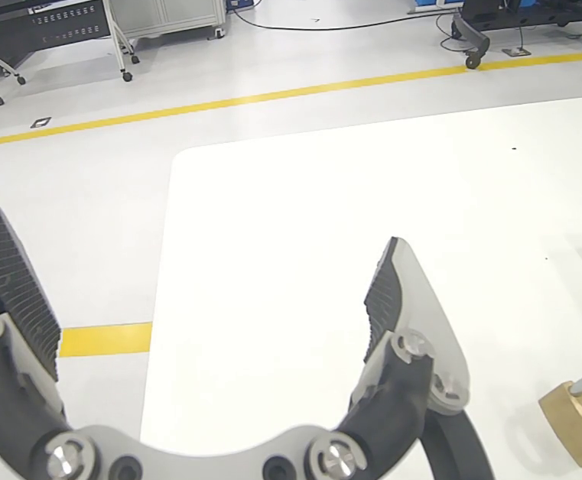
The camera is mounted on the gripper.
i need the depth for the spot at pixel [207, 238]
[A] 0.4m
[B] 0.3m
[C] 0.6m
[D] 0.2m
A
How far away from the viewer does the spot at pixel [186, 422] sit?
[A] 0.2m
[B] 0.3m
B
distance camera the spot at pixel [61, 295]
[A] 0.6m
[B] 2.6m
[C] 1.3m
C
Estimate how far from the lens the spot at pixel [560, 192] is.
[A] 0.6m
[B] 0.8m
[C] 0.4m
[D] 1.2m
C
